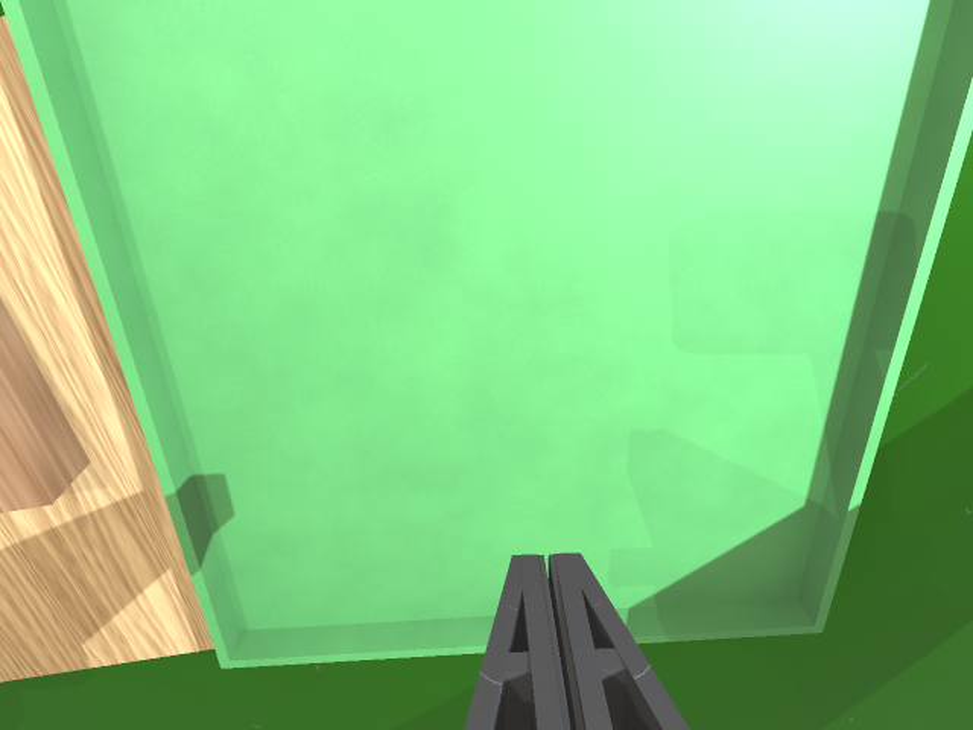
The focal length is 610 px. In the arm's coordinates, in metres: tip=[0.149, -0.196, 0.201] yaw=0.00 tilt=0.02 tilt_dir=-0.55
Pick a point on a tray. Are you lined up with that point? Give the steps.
Tray: pixel (505, 292)
Where the gripper would land: (500, 322)
Error right in the image ≈ 0.002 m
Error up in the image ≈ 0.011 m
Image right, in the arm's axes = (cos(yaw), sin(yaw)) = (cos(0.00), sin(0.00)) = (1.000, 0.000)
Image up, in the arm's axes = (-sin(yaw), cos(yaw)) = (0.000, 1.000)
Move = error right × image right + error up × image up = 0.002 × (1.000, 0.000) + 0.011 × (0.000, 1.000) = (0.002, 0.011) m
Goal = tip + move = (0.149, -0.196) + (0.002, 0.011) = (0.151, -0.185) m
Distance to move = √(0.002² + 0.011²) = 0.011 m
Lined up (within 0.02 m)? 0.011 < 0.02, so yes
